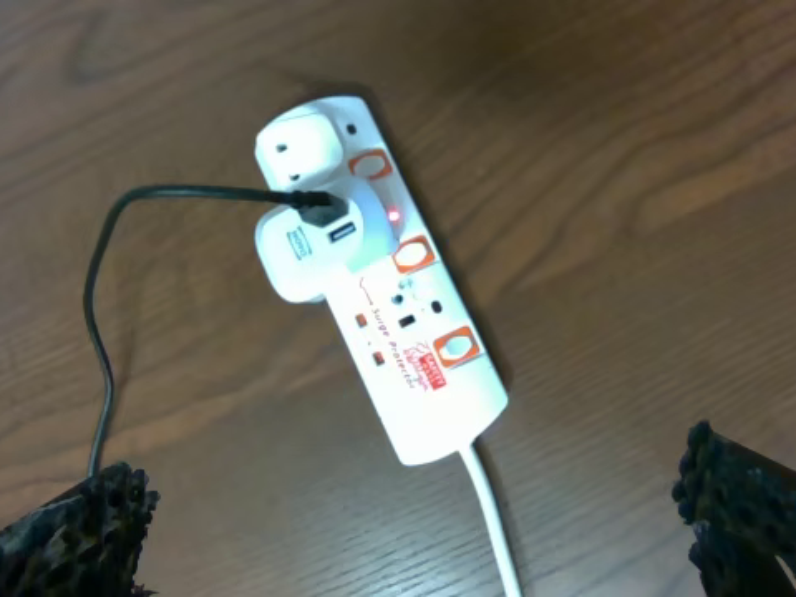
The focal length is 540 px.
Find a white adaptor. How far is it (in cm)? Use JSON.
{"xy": [360, 262], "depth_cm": 26.2}
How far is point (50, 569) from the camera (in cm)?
7.2
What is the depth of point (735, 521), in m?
0.079
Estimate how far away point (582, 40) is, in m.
0.299
